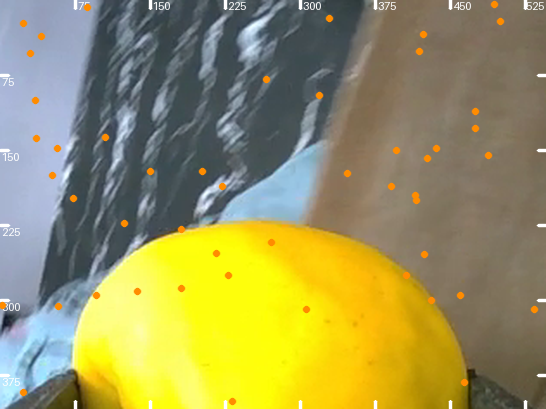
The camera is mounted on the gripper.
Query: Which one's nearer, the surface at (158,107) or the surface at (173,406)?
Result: the surface at (173,406)
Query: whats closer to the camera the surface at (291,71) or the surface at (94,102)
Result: It looks like the surface at (291,71) is nearer.
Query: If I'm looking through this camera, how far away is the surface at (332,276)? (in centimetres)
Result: Depth: 12.5 cm.
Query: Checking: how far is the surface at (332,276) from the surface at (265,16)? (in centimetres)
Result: Straight line: 57.4 cm.
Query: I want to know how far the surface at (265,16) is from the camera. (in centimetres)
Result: About 67.2 cm from the camera.
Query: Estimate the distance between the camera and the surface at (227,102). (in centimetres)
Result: I'd estimate 69.3 cm.
